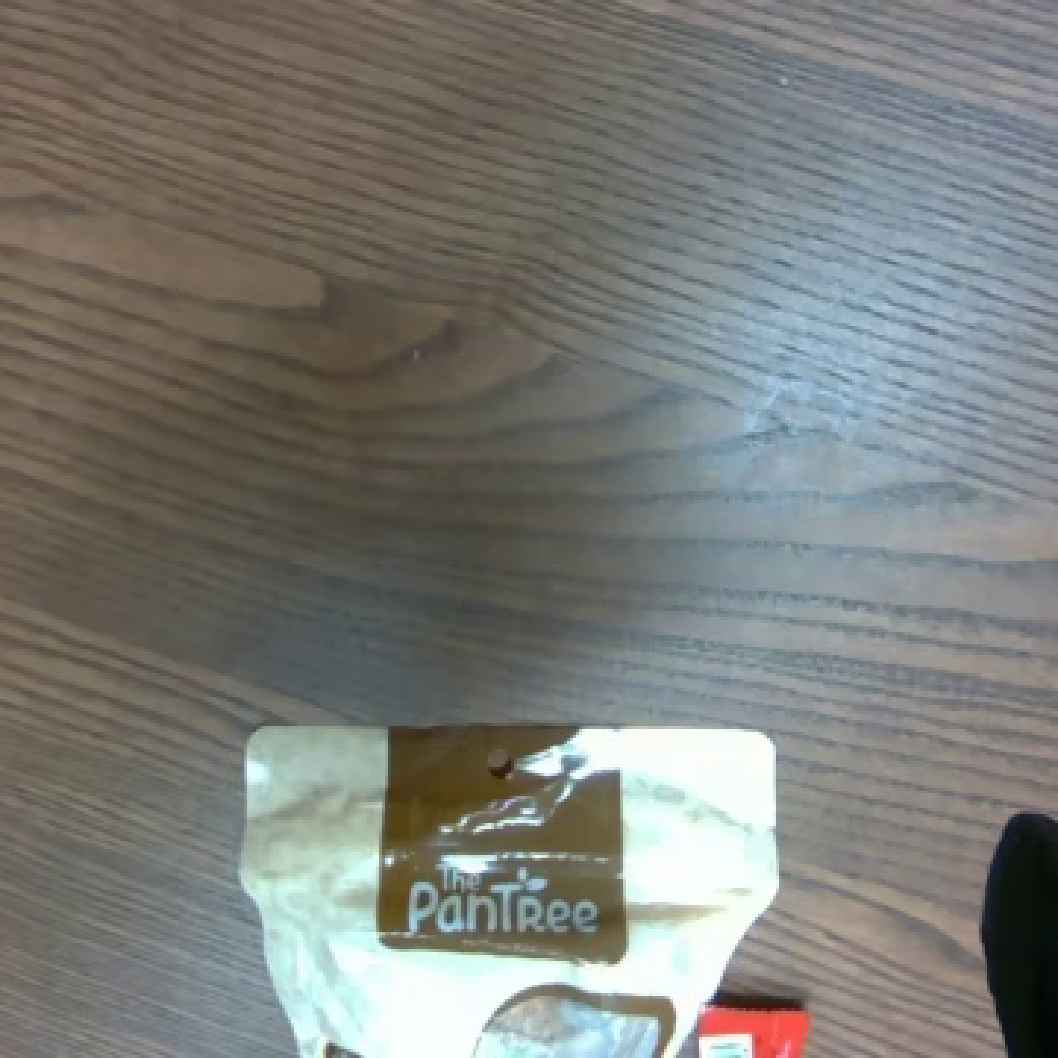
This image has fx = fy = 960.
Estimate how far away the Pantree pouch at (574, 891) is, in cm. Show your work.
Real span ≈ 15.4 cm
Endpoints: (248, 891), (774, 891)
Span in pixels = 774 − 248 = 526 px
Distance = focal length × real span / span in pixels = 960 × 15.4 / 526 = 28.1 cm
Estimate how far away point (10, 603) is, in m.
0.295
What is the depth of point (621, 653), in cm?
27.9
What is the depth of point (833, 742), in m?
0.276
